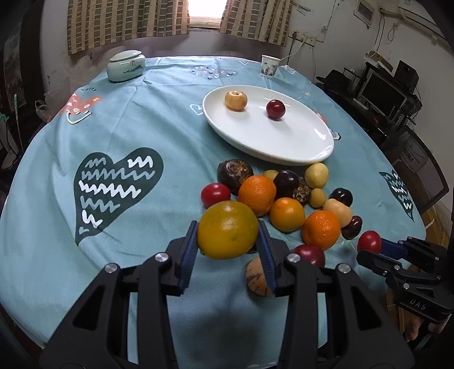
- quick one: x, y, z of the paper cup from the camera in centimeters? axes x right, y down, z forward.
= (15.7, -42.1, 51.4)
